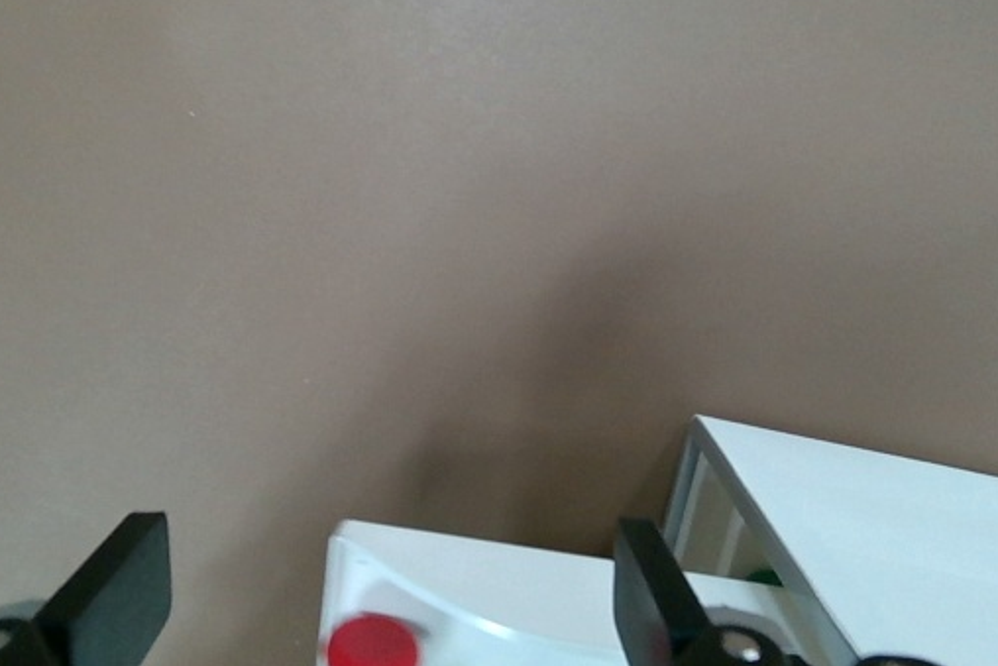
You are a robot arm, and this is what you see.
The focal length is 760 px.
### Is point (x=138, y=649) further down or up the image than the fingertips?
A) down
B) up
A

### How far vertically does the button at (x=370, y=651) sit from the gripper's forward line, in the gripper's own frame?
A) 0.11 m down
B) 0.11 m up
A

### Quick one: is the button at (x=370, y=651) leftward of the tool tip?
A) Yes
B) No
A

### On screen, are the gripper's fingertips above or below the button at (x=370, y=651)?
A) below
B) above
B

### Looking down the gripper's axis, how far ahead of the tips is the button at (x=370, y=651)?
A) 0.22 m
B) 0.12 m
B

